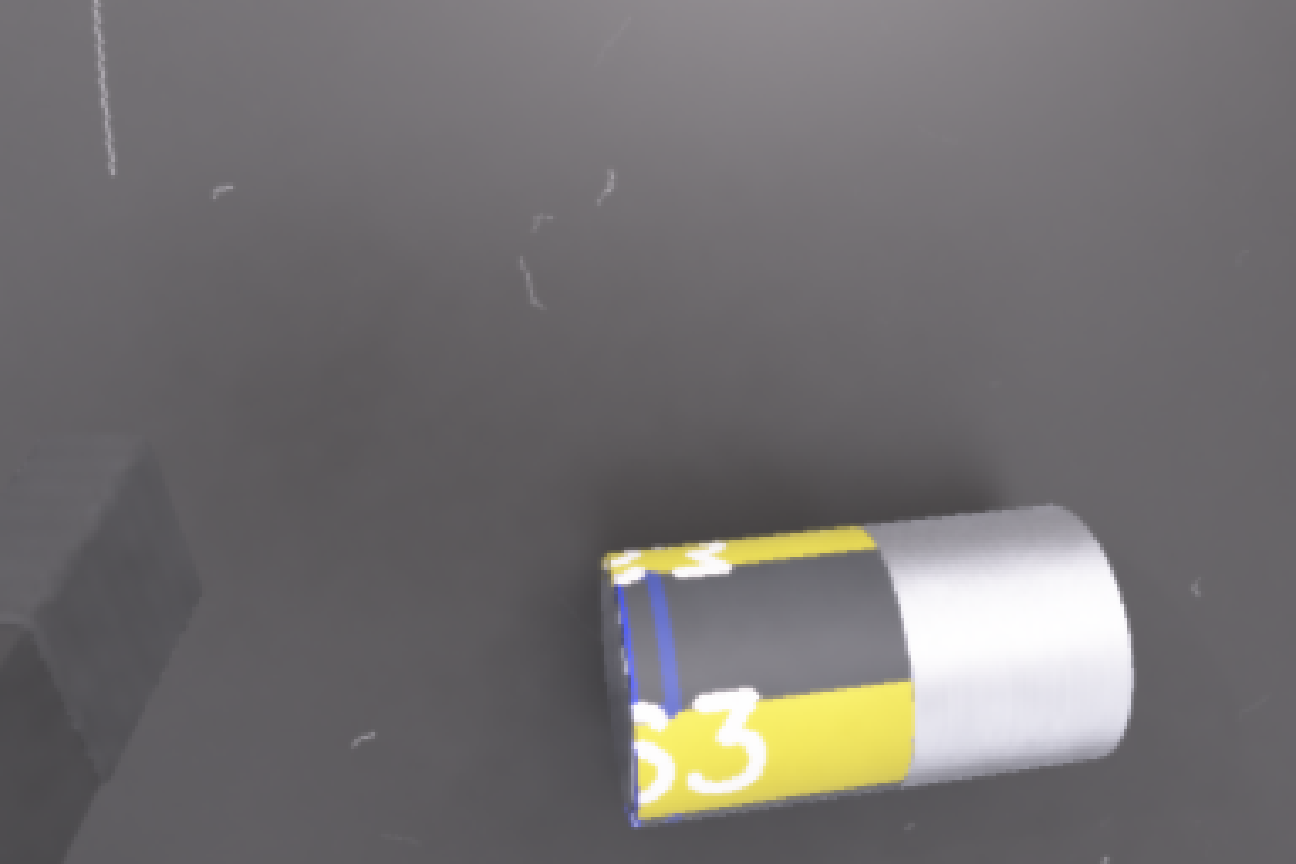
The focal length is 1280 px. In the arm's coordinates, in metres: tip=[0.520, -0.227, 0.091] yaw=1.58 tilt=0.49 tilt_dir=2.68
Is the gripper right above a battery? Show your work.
Battery: at (858, 659)
Going straight down, the gripper lands at: (682, 366)
Offset right in the picture ≈ 0.016 m
Offset up in the picture ≈ -0.029 m
Picture right, in the arm's axes = (cos(yaw), sin(yaw)) = (cos(1.58), sin(1.58)) = (-0.009, 1.000)
Picture up, in the arm's axes = (-sin(yaw), cos(yaw)) = (-1.000, -0.009)
Move = offset right × picture right + offset up × picture up = 0.016 × (-0.009, 1.000) + (-0.029) × (-1.000, -0.009) = (0.029, 0.016) m
New position = tip + move = (0.520, -0.227) + (0.029, 0.016) = (0.549, -0.211) m
Length of the move = √(0.029² + 0.016²) = 0.033 m
Lined up (within 0.02 m)? 0.033 ≥ 0.02, so no
